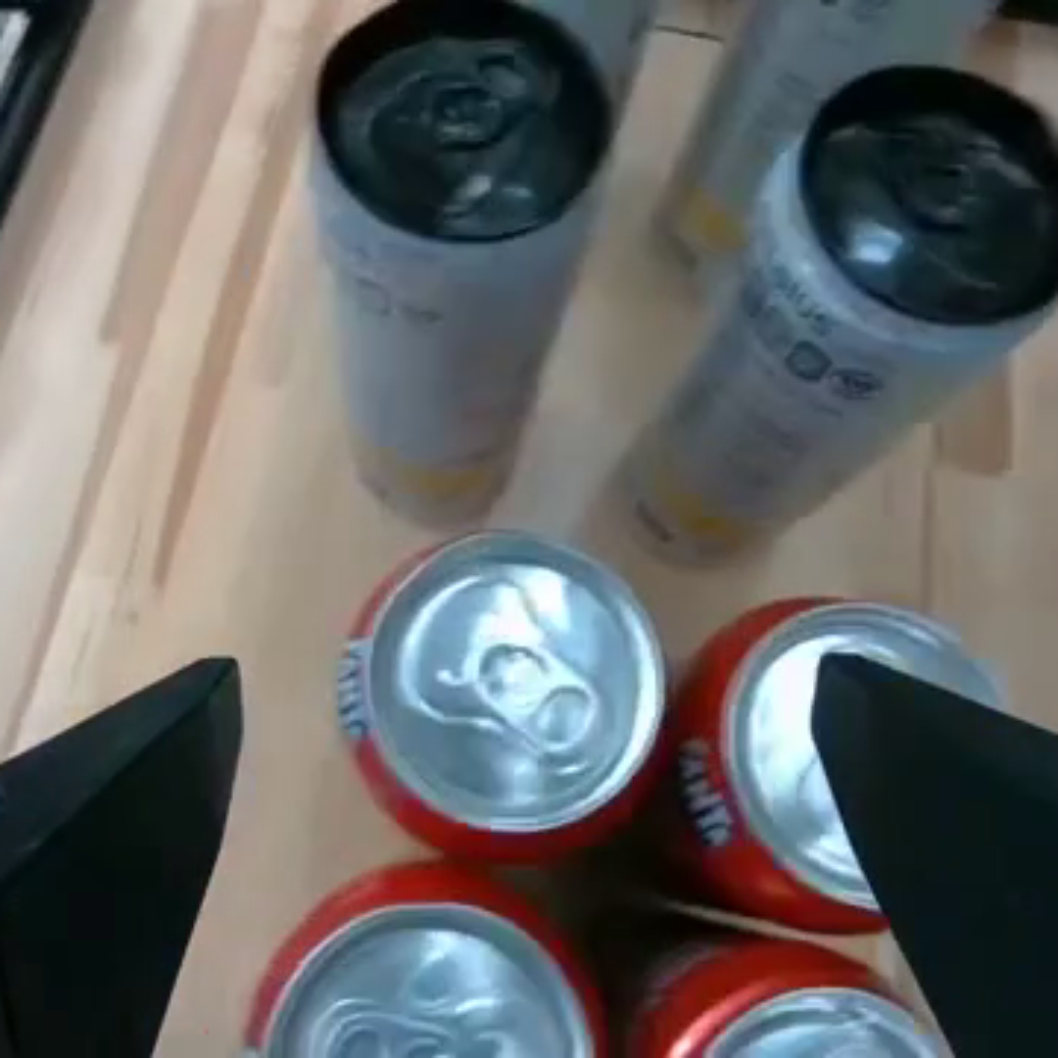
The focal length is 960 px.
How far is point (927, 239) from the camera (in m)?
0.166
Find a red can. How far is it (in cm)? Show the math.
Position in the image: (427, 968)
Endpoints: (274, 961), (574, 961)
Size in pixels = 574 − 274 = 300 px
True size ≈ 5.1 cm
Distance = focal length × true size ÷ size in pixels = 960 × 5.1 ÷ 300 = 16.3 cm
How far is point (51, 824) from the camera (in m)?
0.067
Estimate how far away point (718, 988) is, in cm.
16.5
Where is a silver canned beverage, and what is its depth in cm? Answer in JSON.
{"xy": [918, 251], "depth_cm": 16.5}
